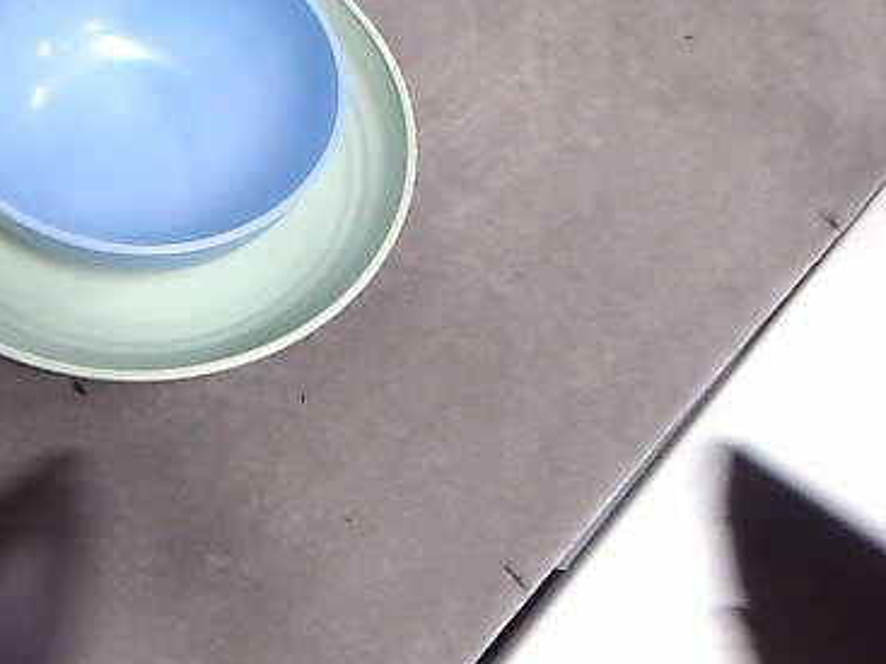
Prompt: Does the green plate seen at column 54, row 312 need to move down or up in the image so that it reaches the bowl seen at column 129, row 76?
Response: Up.

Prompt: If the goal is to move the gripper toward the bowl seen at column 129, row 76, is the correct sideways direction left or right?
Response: Left.

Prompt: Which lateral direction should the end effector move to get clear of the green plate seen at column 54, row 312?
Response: Right.

